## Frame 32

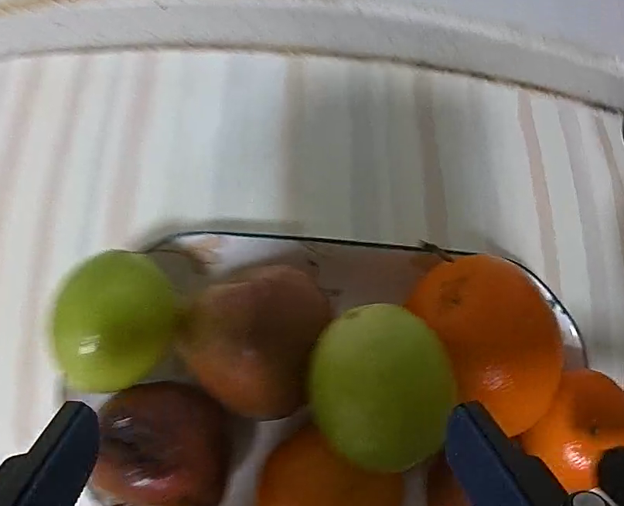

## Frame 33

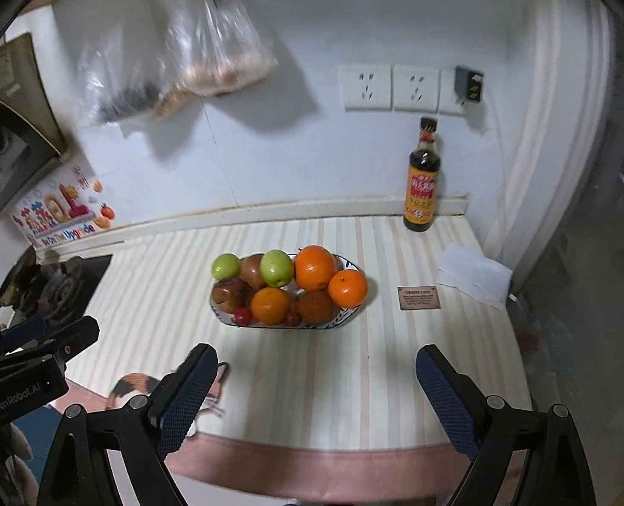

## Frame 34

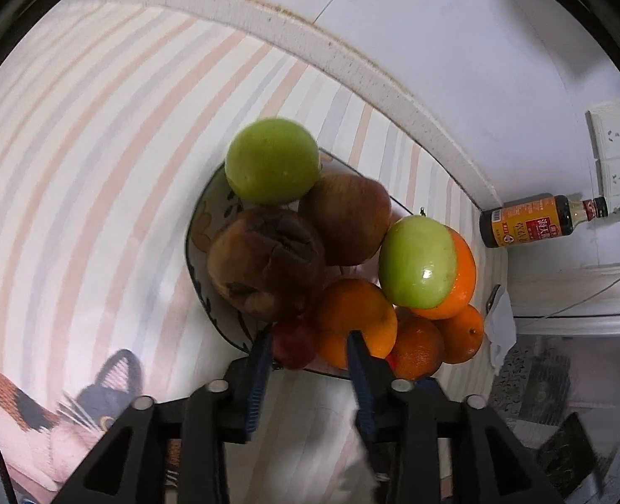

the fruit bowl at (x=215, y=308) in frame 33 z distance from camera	43.8cm
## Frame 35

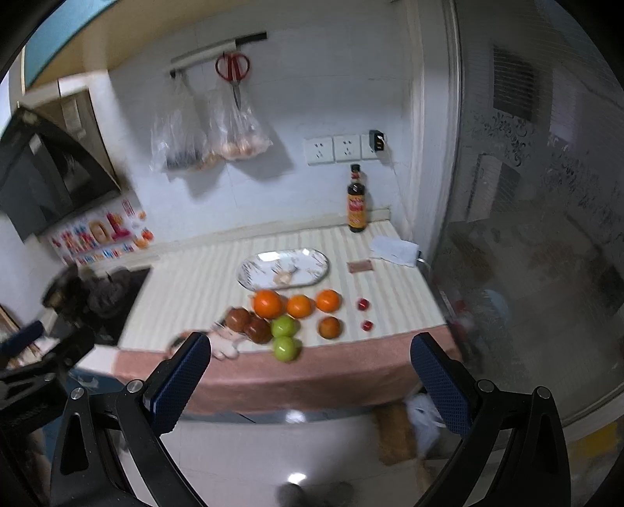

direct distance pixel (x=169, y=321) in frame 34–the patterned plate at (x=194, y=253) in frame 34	5.3cm
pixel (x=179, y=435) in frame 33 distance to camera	6.8cm
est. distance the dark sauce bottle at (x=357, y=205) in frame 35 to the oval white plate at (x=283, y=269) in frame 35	32.3cm
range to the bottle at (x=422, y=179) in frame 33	45.3cm
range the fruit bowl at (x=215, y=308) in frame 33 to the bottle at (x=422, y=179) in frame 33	44.6cm
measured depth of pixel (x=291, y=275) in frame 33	41.6cm
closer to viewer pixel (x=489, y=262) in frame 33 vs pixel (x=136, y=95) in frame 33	Pixel (x=136, y=95) in frame 33
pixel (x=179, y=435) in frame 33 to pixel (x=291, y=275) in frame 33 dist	34.9cm
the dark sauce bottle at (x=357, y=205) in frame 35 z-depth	78.0cm
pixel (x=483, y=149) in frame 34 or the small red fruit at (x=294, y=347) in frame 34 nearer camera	The small red fruit at (x=294, y=347) in frame 34
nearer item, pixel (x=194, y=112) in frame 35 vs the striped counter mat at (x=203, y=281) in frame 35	Pixel (x=194, y=112) in frame 35
